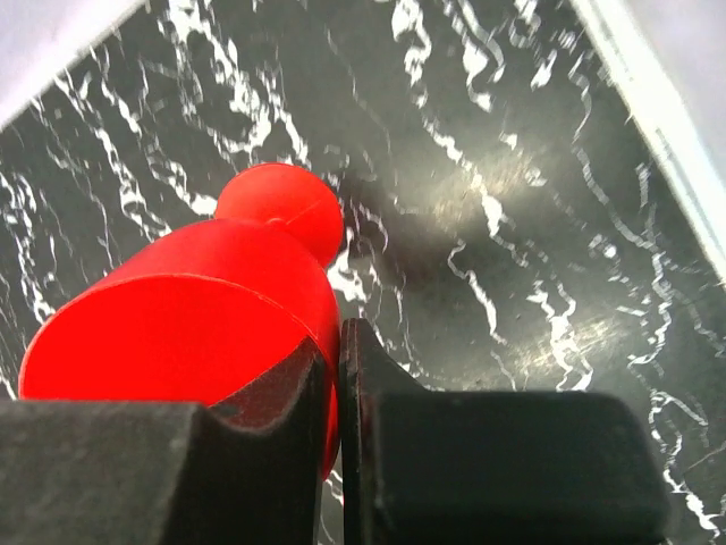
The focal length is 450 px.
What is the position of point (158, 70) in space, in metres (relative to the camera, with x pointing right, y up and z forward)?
(-0.176, 0.176, 0.378)

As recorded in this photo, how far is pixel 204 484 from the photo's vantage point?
4.4 centimetres

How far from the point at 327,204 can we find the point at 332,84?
0.17 metres

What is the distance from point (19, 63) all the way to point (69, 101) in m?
0.05

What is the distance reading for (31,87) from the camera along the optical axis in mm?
411

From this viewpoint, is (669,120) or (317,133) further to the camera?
(317,133)

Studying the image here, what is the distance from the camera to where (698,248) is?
29.8 cm

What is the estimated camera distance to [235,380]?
0.18 m

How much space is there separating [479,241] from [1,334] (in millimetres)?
493

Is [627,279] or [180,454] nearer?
[180,454]

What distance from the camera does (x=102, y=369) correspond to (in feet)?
0.49

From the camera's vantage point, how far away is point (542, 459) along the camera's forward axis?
0.102ft

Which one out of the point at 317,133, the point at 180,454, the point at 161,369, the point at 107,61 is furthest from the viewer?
the point at 107,61

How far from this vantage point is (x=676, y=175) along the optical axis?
295mm

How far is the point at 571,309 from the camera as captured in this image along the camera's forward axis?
1.059 ft

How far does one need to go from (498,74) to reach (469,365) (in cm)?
21.4

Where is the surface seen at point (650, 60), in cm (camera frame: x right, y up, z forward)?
(18.8, 14.1, 28.9)

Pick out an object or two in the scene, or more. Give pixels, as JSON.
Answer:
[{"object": "red wine glass", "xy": [194, 308]}]
